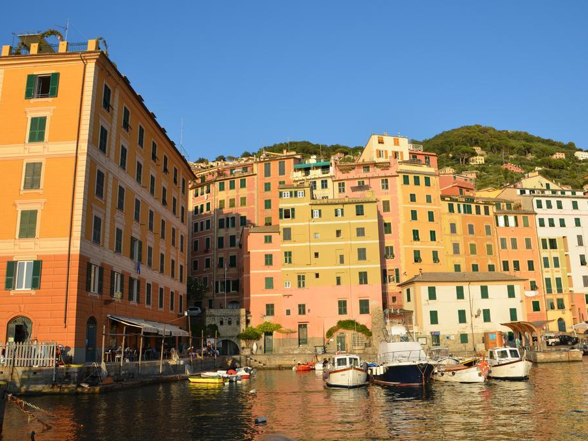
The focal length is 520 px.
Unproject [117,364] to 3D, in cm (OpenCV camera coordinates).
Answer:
(-1184, 967, 3509)

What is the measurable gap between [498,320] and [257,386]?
37.7m

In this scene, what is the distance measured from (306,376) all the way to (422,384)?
1498 cm

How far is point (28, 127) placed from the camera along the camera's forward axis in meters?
37.0

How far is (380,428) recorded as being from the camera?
2057 cm

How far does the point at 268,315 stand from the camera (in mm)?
66036

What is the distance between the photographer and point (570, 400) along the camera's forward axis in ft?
88.7

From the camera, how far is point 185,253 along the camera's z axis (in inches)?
2409

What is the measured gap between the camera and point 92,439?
18291mm

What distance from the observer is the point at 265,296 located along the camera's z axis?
218 ft

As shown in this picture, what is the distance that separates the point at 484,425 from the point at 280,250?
157 ft

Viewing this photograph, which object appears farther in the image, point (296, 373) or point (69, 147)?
point (296, 373)

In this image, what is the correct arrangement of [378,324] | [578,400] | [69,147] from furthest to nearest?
[378,324] > [69,147] > [578,400]

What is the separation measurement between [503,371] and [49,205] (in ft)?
115

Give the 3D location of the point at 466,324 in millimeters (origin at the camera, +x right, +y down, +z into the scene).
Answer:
(21181, 12802, 63693)

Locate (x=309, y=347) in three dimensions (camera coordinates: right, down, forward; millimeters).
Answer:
(1948, 15368, 63295)

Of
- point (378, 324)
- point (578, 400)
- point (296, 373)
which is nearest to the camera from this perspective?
point (578, 400)

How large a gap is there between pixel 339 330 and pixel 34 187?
3941 centimetres

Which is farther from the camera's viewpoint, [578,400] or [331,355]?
[331,355]

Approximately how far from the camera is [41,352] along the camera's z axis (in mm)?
31044

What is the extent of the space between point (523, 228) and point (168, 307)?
52752 millimetres

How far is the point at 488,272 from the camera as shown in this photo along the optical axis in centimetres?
7123

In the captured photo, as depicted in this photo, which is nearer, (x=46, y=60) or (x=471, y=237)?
(x=46, y=60)
